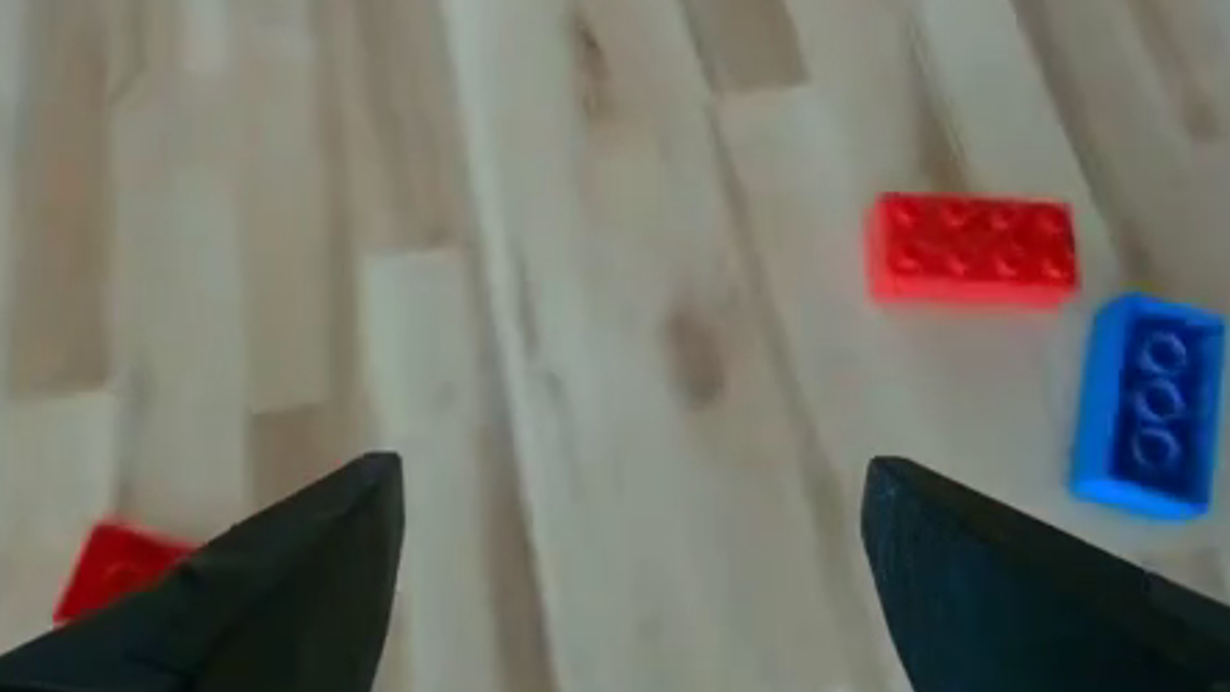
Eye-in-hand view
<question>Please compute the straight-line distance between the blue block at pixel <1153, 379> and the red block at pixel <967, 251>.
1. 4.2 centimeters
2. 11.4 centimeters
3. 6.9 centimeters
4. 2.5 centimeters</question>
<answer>3.</answer>
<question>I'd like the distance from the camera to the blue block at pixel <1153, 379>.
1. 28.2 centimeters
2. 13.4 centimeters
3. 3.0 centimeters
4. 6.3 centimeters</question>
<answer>1.</answer>
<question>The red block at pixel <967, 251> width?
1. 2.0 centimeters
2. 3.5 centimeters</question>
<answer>2.</answer>
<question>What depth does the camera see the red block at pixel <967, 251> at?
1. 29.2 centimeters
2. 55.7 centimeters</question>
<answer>1.</answer>
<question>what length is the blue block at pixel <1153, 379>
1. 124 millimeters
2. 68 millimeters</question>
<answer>2.</answer>
